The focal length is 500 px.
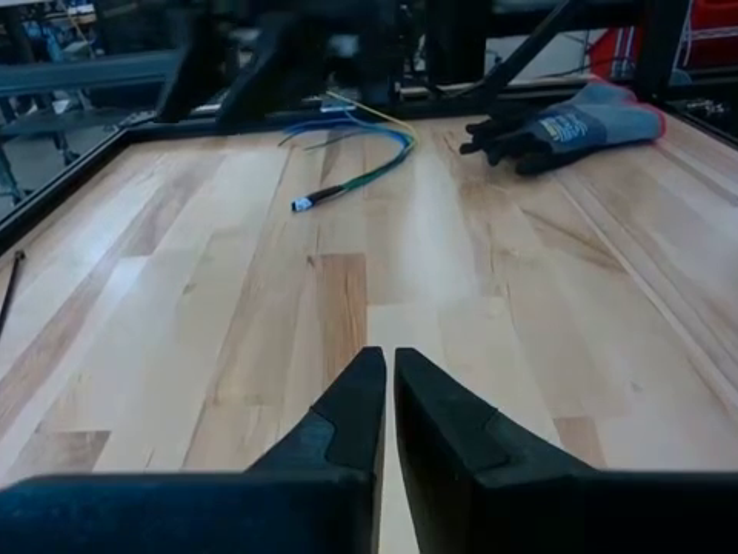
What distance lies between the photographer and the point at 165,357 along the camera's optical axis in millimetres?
313

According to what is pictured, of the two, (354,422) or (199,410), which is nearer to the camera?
(354,422)

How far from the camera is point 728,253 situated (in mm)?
367

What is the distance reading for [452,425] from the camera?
0.070 metres

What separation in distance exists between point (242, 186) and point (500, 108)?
36.7cm

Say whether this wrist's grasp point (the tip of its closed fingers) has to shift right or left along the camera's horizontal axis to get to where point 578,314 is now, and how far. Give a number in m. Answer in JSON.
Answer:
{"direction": "right", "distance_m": 0.128}

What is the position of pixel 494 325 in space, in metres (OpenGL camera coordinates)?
(0.078, -0.031, -0.319)

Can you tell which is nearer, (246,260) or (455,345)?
(455,345)

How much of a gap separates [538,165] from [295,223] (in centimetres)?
25.0

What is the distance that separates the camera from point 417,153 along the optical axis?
0.570 meters

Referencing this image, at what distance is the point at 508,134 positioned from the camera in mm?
516

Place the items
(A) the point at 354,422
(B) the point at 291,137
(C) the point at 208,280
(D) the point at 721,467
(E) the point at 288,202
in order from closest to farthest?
(A) the point at 354,422
(D) the point at 721,467
(C) the point at 208,280
(E) the point at 288,202
(B) the point at 291,137

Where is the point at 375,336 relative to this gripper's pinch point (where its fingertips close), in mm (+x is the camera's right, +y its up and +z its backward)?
(0, -18, -208)

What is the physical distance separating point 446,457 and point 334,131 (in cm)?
62.7

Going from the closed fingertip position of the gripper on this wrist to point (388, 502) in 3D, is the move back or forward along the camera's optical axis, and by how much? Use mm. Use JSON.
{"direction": "forward", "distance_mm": 120}

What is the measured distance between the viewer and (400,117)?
2.269ft

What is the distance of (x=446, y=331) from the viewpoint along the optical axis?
1.038ft

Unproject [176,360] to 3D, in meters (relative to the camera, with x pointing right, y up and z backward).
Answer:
(-0.124, -0.054, -0.311)

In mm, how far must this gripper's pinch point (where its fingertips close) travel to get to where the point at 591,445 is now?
182

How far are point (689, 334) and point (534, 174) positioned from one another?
24.3 cm

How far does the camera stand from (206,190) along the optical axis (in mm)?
527

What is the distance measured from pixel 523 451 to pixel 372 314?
273mm

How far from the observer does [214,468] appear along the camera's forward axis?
24.6 cm

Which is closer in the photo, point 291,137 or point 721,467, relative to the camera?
point 721,467

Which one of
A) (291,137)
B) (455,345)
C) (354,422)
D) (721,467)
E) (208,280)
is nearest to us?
(354,422)

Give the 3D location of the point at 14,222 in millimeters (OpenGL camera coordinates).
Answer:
(-354, 55, -475)

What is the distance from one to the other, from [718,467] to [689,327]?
0.098m
